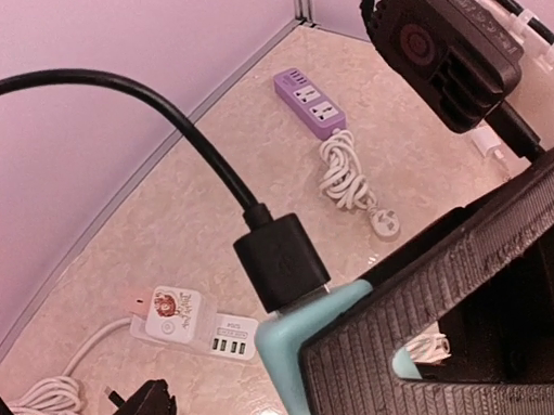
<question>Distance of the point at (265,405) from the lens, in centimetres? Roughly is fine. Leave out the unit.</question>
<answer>39</answer>
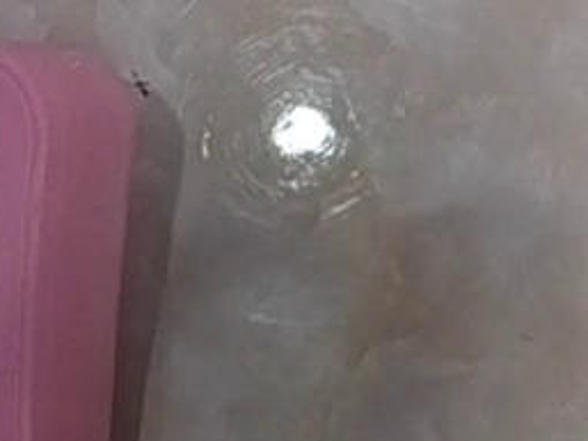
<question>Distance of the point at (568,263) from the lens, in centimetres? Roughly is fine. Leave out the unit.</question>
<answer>15</answer>
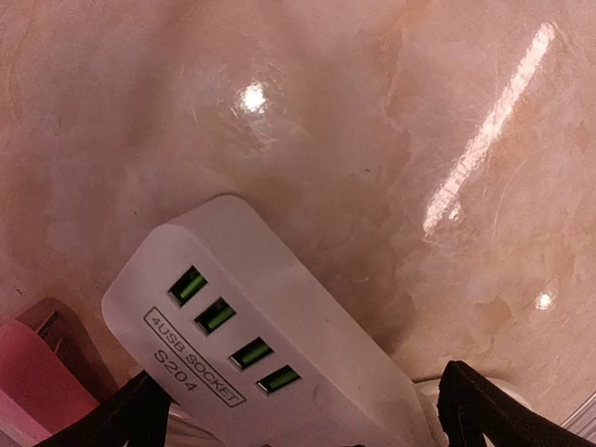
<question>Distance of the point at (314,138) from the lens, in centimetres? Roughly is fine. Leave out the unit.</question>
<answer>9</answer>
